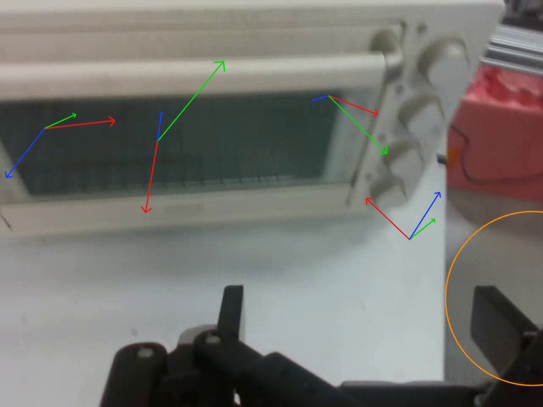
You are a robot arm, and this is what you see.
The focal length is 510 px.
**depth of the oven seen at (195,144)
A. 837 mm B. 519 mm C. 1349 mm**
B

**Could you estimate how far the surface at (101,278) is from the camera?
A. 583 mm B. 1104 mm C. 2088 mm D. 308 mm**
A

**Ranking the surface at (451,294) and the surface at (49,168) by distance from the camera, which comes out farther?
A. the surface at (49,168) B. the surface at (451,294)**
B

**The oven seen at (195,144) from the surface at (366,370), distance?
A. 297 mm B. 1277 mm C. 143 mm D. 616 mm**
A

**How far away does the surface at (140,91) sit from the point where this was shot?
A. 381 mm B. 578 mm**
A

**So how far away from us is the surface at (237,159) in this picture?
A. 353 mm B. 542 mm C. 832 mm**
B

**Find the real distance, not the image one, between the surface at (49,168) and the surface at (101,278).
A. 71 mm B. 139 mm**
B

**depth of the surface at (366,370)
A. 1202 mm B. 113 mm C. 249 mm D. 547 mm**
D

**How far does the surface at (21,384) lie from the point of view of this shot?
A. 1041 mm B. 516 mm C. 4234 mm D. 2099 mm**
B

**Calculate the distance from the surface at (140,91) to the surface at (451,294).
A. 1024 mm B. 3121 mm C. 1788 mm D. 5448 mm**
A

